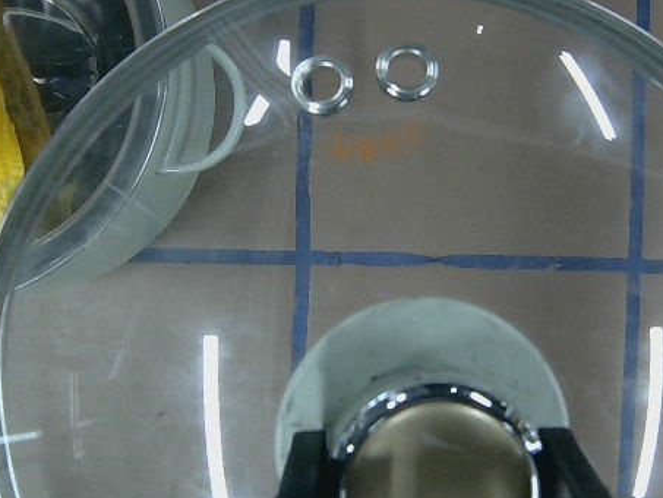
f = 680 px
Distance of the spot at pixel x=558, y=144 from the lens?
Approx. 17.9 inches
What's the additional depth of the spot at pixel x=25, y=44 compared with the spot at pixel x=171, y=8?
Approx. 3.0 inches
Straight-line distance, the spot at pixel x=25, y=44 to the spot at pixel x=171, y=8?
Approx. 5.1 inches
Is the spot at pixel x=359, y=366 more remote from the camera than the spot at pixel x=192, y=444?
No
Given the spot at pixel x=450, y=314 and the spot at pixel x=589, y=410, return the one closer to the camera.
The spot at pixel x=450, y=314
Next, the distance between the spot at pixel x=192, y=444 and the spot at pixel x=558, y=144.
Approx. 12.1 inches
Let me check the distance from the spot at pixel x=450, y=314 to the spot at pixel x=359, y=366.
Approx. 1.0 inches
